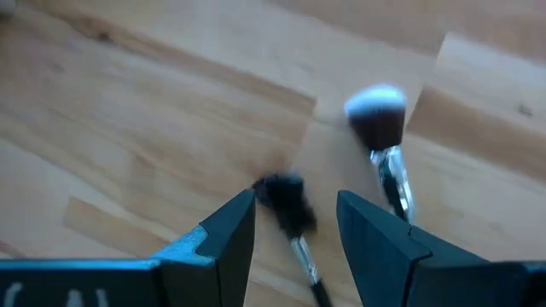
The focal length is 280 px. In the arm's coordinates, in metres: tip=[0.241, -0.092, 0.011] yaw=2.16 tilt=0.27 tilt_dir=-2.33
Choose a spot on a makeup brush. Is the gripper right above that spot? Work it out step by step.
Makeup brush: at (277, 188)
Going straight down, the gripper lands at: (299, 197)
Gap right in the image ≈ -0.009 m
Gap up in the image ≈ 0.004 m
Image right, in the arm's axes = (cos(yaw), sin(yaw)) = (cos(2.16), sin(2.16)) = (-0.556, 0.831)
Image up, in the arm's axes = (-sin(yaw), cos(yaw)) = (-0.831, -0.556)
Move = gap right × image right + gap up × image up = -0.009 × (-0.556, 0.831) + 0.004 × (-0.831, -0.556) = (0.002, -0.010) m
Target = tip + move = (0.241, -0.092) + (0.002, -0.010) = (0.243, -0.102) m
Distance to move = √(0.002² + (-0.010)²) = 0.010 m
Lined up (within 0.02 m)? 0.010 < 0.02, so yes
